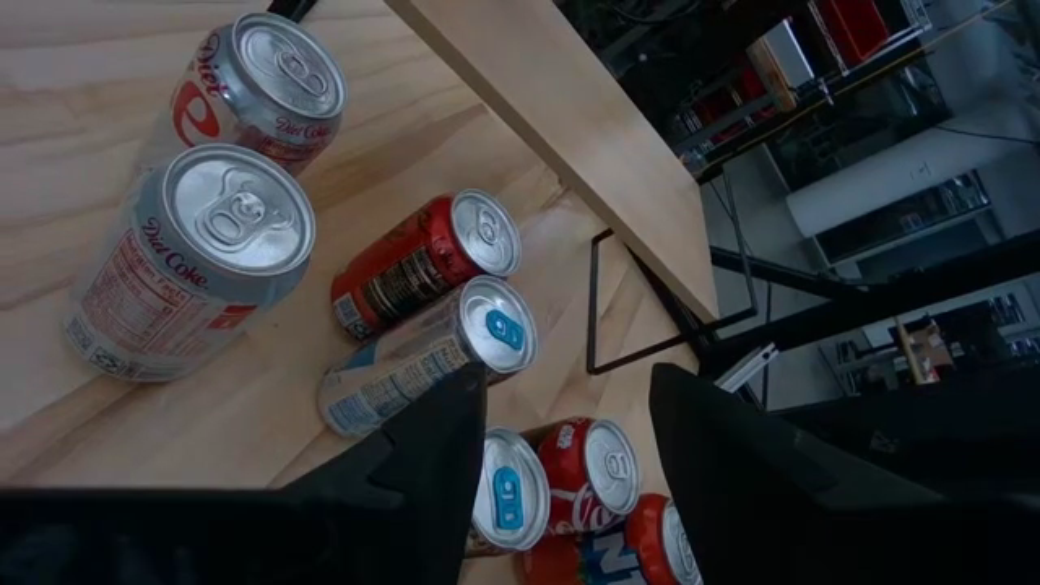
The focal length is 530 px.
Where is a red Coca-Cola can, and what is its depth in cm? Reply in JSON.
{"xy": [587, 454], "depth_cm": 29.3}
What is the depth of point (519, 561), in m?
0.39
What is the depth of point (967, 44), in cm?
369.5
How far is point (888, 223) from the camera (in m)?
4.13
